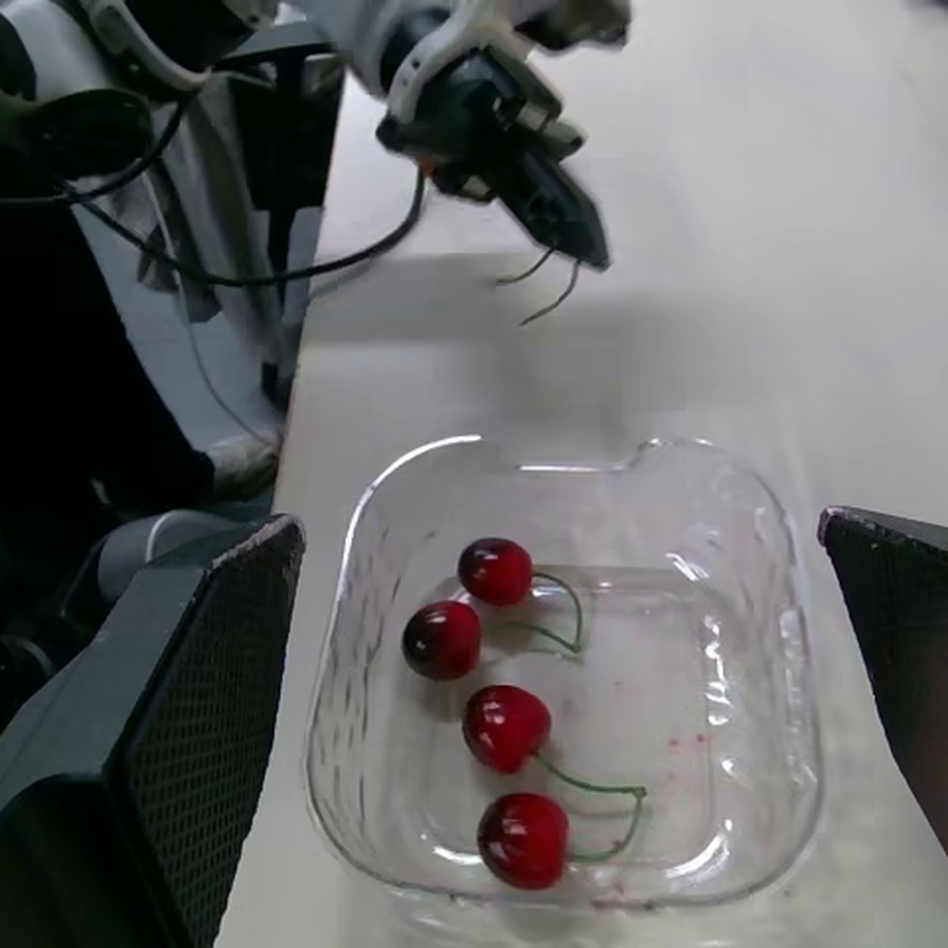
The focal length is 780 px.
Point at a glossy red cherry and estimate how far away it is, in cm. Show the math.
Location: (524, 828)
Endpoints: (478, 842), (565, 842)
Size in the image = 565 - 478 = 87 px
True size: about 2.8 cm
Distance = focal length * true size / size in the image = 780 * 2.8 / 87 = 25.1 cm
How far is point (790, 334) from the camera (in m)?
0.392
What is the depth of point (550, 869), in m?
0.243
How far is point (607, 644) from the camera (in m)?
0.308
